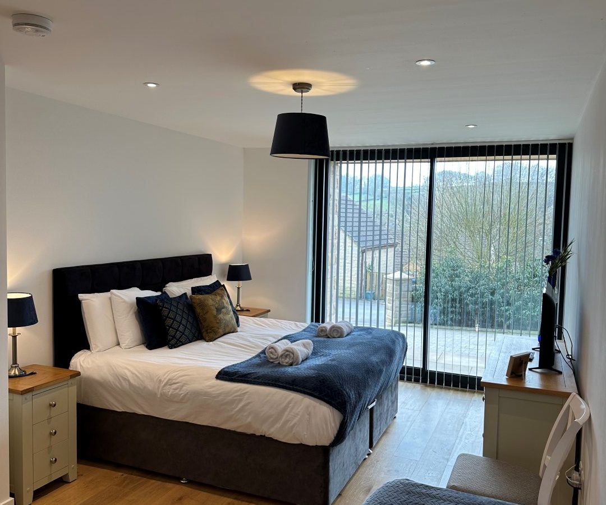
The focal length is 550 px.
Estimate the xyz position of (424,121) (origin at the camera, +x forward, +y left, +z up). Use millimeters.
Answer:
(4484, -985, 1062)

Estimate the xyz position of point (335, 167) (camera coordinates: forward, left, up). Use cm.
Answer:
(613, -36, 94)

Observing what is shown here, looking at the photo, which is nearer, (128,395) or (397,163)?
(128,395)

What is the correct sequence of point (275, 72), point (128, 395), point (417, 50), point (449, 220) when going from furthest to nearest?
point (449, 220)
point (128, 395)
point (275, 72)
point (417, 50)

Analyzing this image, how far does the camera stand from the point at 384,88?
3.39 metres

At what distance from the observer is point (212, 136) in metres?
5.60

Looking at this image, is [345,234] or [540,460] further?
[345,234]

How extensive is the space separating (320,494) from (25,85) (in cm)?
312

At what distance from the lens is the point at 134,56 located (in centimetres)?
281

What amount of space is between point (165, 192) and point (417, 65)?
2992mm

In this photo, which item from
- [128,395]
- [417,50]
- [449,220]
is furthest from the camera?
[449,220]

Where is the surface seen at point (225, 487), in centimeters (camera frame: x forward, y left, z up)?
(350, 49, -149)

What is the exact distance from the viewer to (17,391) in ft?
10.5

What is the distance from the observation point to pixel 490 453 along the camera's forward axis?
3.03 meters

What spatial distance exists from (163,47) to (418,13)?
1221 millimetres

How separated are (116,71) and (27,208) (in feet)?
4.14

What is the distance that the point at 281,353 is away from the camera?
3.65 m

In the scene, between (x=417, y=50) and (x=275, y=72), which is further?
(x=275, y=72)

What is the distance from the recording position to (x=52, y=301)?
13.0 feet

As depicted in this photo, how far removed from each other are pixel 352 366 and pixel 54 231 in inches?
91.1

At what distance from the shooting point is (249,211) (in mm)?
6508

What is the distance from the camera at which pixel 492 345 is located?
5547mm

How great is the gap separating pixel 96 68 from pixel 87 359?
1989 millimetres
